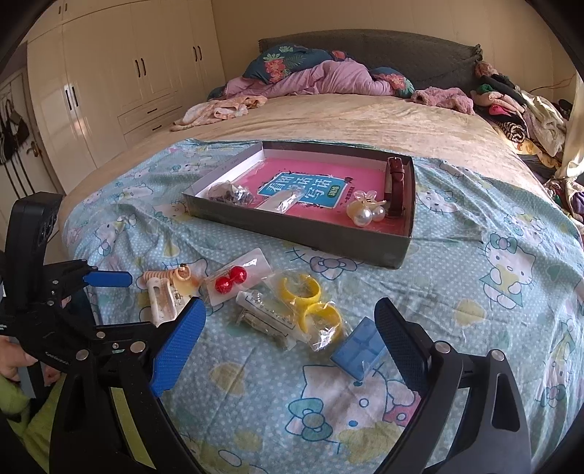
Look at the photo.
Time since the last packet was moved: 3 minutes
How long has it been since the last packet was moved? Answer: 3 minutes
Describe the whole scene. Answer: A bedroom is seen from behind a black gripper, with a patterned cloth spread in front holding a shallow tray and several small packets and trinkets. Behind it is a bed with rumpled bedding and a pile of clothes, and pale wardrobes stand on the left. Part of a person's hand shows at the lower left.
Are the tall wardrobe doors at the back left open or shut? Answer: They are shut.
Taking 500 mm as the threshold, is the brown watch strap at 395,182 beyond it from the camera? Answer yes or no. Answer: No.
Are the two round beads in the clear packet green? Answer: No, the round beads in the clear packet are red.
